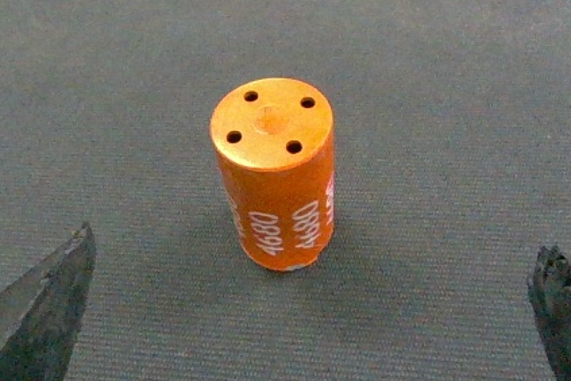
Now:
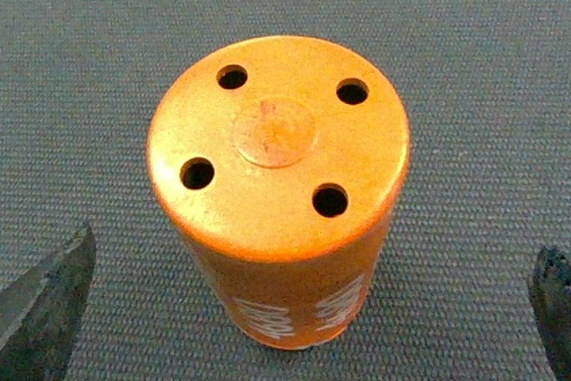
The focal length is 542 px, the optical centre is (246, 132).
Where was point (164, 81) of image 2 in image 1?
[205, 117]
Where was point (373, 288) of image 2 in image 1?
[333, 237]
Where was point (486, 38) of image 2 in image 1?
[417, 92]
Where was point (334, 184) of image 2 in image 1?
[296, 141]
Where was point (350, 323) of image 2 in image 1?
[319, 255]
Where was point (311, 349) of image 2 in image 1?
[295, 271]
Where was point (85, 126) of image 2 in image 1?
[154, 144]
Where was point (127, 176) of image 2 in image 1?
[182, 174]
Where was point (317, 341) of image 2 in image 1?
[298, 263]
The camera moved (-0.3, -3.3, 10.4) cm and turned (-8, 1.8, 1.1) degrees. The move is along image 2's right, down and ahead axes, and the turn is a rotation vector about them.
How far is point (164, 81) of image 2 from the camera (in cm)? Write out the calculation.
In image 1: (205, 117)
Lens distortion: small
Corrected for the turn = (205, 117) rotated by (8, -1.8, -1.1) degrees = (186, 41)
Disparity in y = 41 - 81 = -40 px
Pixels from centre = 41 - 132 = -91 px
Depth = (focal length × move down - pixels from centre × move ahead) / disparity = (542 × (-3.3) - (-91) × 10.4) / (-40) = (-1788.6 - (-946.4)) / (-40) = -842.2 / (-40) = 21.1 cm
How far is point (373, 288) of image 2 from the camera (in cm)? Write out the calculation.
In image 1: (333, 237)
Lens distortion: small
Corrected for the turn = (333, 237) rotated by (8, -1.8, -1.1) degrees = (316, 158)
Disparity in y = 158 - 288 = -130 px
Pixels from centre = 158 - 132 = 26 px
Depth = (focal length × move down - pixels from centre × move ahead) / disparity = (542 × (-3.3) - 26 × 10.4) / (-130) = (-1788.6 - 270.4) / (-130) = -2059 / (-130) = 15.8 cm
